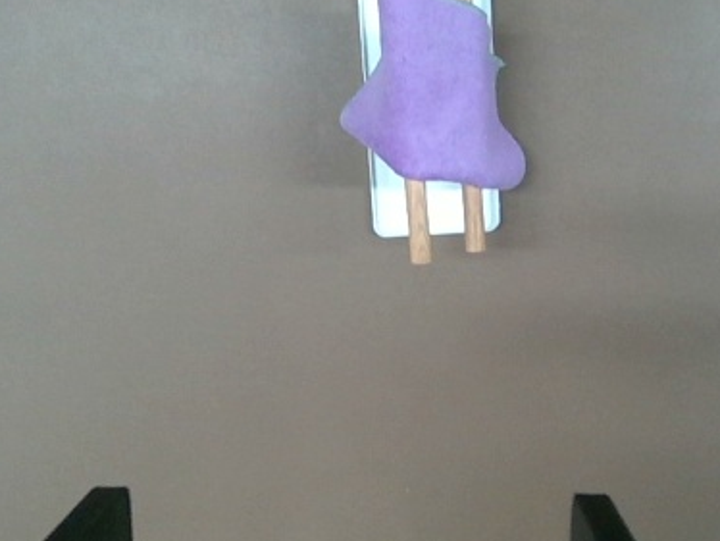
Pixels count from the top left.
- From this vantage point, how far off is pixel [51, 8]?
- 62.3 centimeters, roughly.
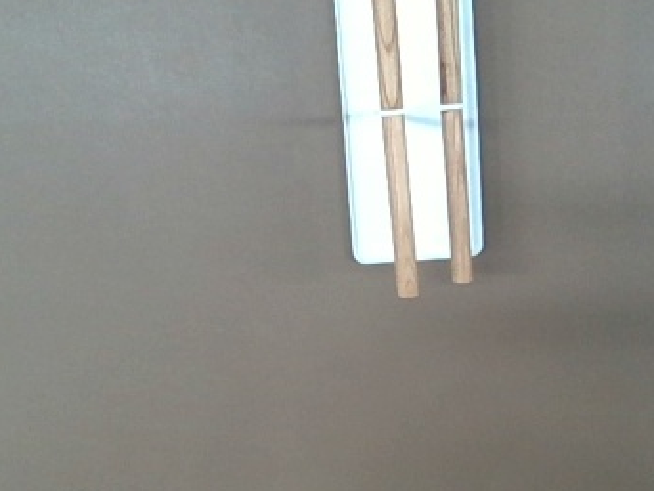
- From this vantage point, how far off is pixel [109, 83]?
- 60.5 centimeters, roughly.
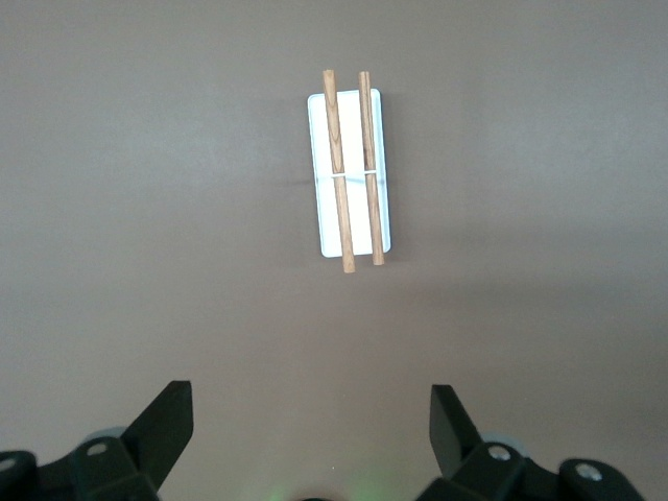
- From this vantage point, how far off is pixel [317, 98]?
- 58.7 centimeters, roughly.
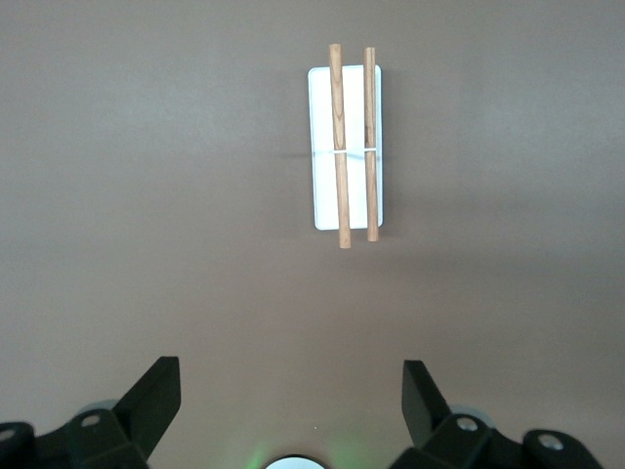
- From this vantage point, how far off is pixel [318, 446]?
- 69.4 centimeters, roughly.
